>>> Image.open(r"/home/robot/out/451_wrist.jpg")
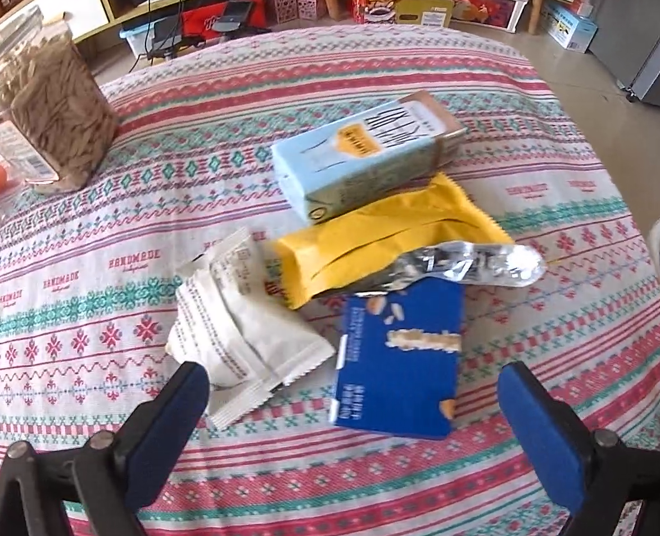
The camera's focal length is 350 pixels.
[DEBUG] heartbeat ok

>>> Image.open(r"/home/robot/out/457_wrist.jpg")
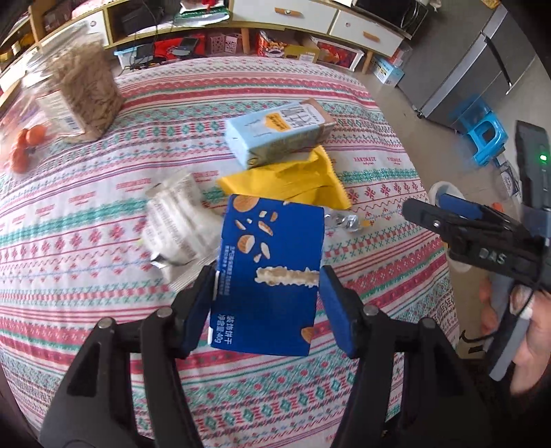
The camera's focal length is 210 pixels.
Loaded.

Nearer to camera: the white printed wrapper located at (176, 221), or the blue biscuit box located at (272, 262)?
The blue biscuit box is closest.

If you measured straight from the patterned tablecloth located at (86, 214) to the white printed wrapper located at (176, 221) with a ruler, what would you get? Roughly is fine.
11 cm or so.

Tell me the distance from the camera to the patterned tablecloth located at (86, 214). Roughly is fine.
Around 16 cm.

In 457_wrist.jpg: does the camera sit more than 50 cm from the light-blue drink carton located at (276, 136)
No.

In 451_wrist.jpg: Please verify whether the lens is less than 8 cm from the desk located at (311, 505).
No.

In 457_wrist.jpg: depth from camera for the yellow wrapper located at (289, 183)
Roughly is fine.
It's 20 cm away.

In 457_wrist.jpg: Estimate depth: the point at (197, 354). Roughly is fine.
Around 15 cm.

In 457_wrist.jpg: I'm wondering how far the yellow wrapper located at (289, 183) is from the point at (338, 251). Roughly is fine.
approx 8 cm

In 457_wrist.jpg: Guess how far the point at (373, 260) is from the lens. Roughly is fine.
Approximately 21 cm.

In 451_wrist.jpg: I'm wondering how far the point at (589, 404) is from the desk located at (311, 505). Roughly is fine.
I'd say 18 cm.

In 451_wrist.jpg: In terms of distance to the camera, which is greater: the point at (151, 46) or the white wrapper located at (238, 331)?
the point at (151, 46)

